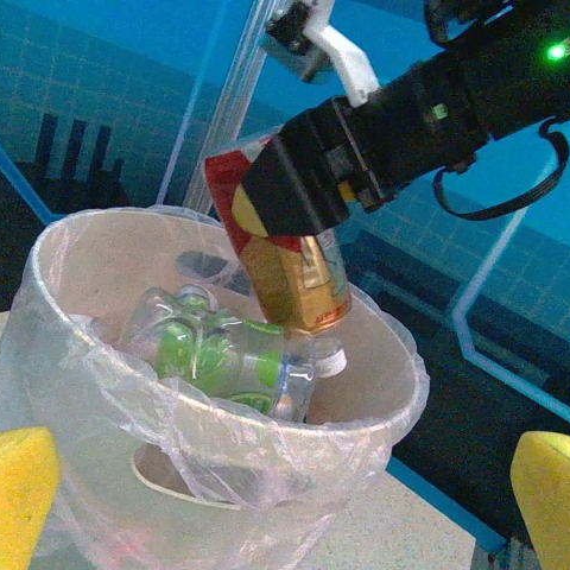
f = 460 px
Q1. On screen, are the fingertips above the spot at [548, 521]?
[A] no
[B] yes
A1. B

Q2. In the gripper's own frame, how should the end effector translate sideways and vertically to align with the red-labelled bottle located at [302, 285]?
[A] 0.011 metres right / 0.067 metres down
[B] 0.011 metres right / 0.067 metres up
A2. A

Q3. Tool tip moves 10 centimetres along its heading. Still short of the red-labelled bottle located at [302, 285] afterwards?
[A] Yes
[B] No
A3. A

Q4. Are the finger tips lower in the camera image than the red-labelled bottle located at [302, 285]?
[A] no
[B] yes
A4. B

